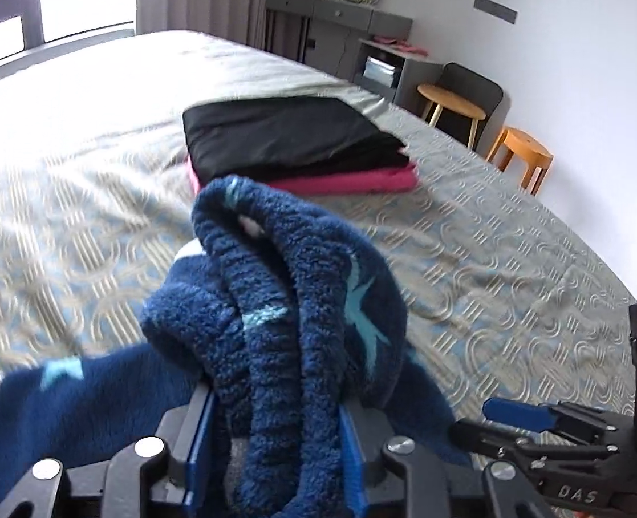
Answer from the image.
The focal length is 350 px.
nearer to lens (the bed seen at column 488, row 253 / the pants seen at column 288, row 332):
The pants
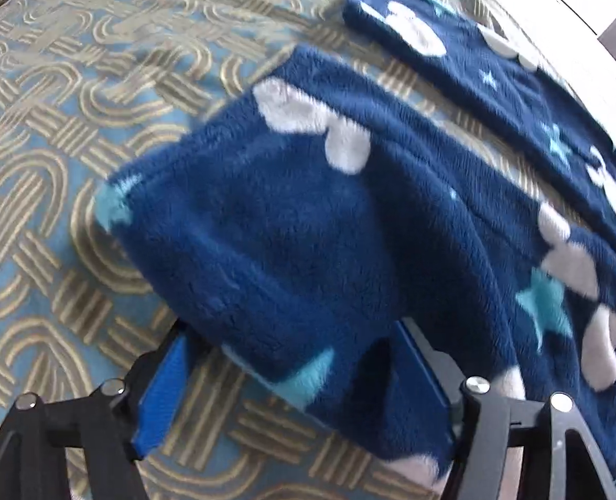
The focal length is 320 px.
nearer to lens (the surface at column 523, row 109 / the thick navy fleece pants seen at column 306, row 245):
The thick navy fleece pants seen at column 306, row 245
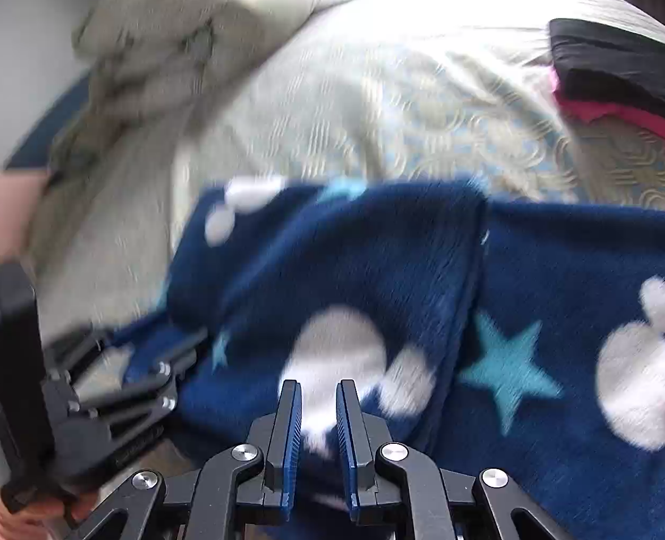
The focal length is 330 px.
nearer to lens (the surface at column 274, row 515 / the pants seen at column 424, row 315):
The surface at column 274, row 515
